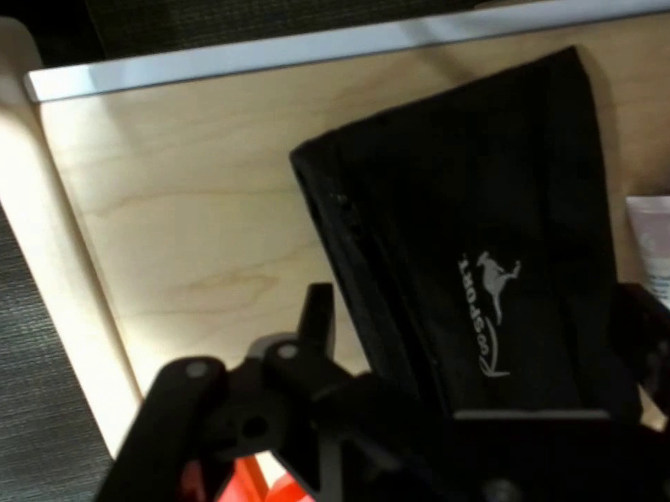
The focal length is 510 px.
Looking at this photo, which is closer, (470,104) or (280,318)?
(470,104)

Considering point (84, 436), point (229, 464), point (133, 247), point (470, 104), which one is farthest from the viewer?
point (84, 436)

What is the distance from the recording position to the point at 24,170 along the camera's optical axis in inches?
6.85

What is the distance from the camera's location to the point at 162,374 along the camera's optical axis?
0.110 metres

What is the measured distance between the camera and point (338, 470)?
9.9 centimetres

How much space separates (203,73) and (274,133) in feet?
0.095

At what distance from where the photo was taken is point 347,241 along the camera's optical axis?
0.164m

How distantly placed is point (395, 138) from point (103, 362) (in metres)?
0.138

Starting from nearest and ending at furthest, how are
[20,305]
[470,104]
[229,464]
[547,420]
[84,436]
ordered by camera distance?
[547,420] → [229,464] → [470,104] → [20,305] → [84,436]

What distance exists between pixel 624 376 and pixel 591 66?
126mm

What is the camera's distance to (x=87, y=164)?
179mm

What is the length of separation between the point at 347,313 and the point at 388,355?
0.026m

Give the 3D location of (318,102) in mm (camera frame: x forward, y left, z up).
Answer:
(174, 5, 50)

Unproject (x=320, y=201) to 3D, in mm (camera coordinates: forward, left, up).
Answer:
(162, 4, 16)

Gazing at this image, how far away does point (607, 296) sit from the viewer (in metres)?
0.191

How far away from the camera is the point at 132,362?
20.6cm

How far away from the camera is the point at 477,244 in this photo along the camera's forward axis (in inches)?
6.88

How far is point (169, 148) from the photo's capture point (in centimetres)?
17.8

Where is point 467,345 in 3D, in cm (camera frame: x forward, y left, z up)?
(18.1, -4.8, -3.4)

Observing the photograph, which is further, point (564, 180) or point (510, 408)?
point (510, 408)

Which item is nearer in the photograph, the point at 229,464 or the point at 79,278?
the point at 229,464

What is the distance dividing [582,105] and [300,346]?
126mm

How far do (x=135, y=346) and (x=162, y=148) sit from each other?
7.8 cm
